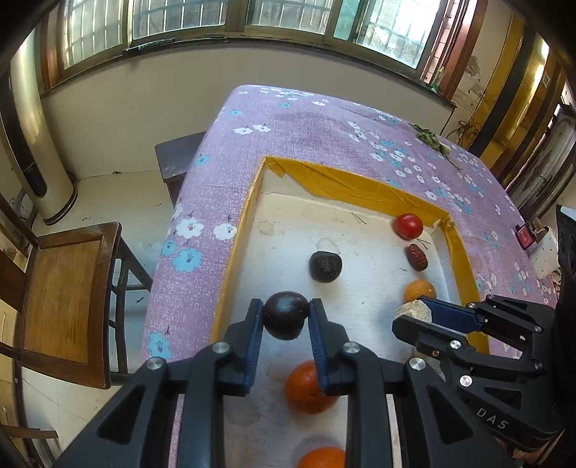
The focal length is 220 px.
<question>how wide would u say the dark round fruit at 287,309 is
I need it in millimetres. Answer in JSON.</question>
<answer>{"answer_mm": 23}</answer>
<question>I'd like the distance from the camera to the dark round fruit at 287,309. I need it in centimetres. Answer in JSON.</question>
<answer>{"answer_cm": 11.1}</answer>
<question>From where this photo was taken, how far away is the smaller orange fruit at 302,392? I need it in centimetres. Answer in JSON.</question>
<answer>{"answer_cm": 10.3}</answer>
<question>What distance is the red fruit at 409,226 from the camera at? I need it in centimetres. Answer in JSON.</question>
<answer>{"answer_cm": 20.7}</answer>
